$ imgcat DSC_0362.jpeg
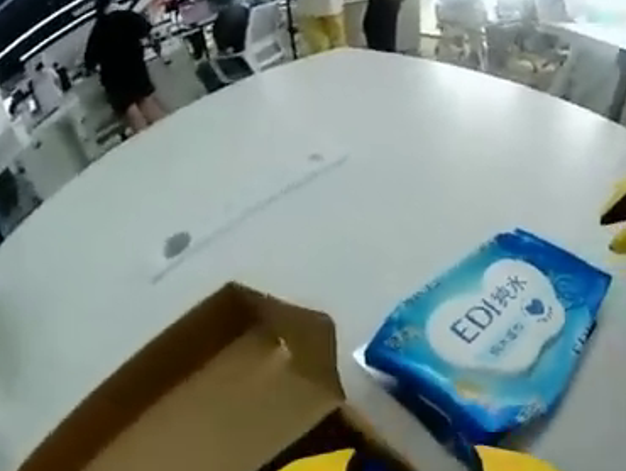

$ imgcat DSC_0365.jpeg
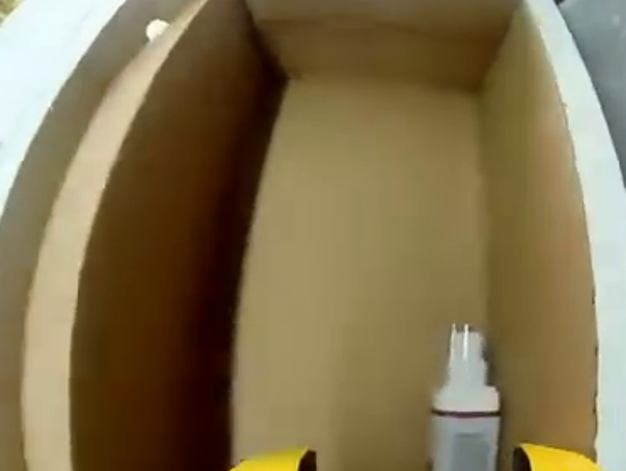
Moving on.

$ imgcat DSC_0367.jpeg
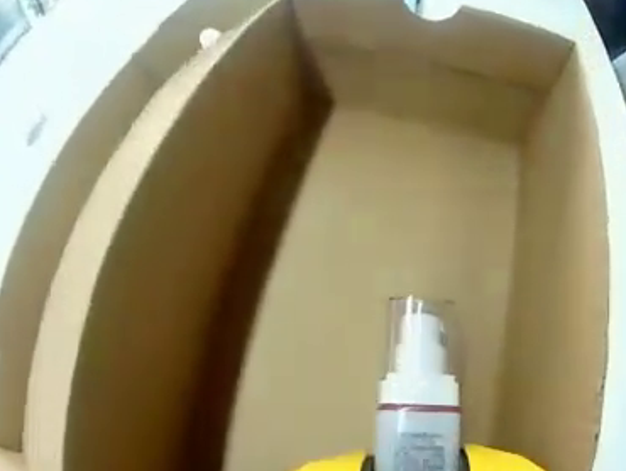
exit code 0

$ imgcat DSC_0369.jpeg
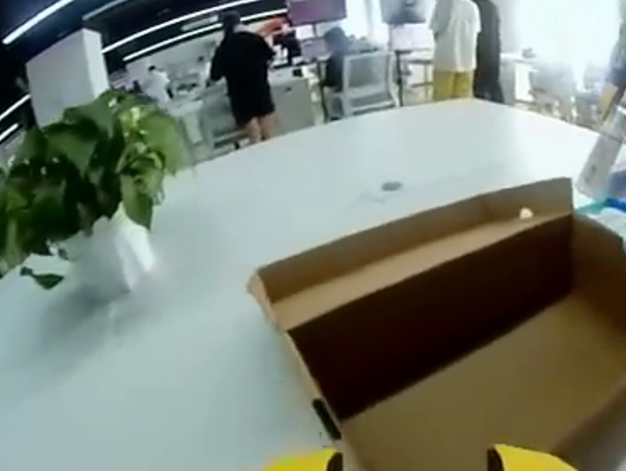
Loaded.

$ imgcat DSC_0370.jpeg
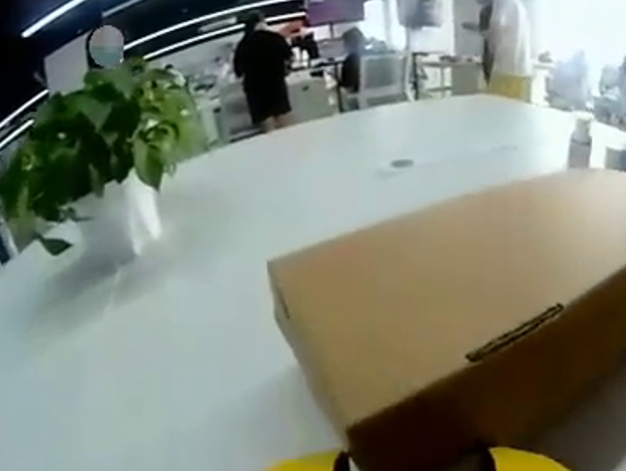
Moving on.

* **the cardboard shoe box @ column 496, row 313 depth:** 10.0 cm
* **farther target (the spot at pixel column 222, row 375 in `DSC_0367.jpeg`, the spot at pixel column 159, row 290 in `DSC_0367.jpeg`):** The spot at pixel column 222, row 375 in `DSC_0367.jpeg`
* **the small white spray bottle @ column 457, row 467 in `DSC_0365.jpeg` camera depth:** 11.0 cm
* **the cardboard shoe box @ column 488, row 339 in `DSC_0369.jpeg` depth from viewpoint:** 28.0 cm
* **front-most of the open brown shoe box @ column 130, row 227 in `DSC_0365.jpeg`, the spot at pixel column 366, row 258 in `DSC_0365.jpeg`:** The open brown shoe box @ column 130, row 227 in `DSC_0365.jpeg`
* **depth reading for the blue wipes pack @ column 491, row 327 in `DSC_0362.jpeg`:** 20.3 cm
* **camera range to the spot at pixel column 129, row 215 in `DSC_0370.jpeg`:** 50.4 cm
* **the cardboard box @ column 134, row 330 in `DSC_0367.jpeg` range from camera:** 11.9 cm
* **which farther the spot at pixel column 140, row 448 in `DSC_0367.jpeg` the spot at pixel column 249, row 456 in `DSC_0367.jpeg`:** The spot at pixel column 249, row 456 in `DSC_0367.jpeg`
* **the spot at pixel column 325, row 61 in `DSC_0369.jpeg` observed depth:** 284.2 cm
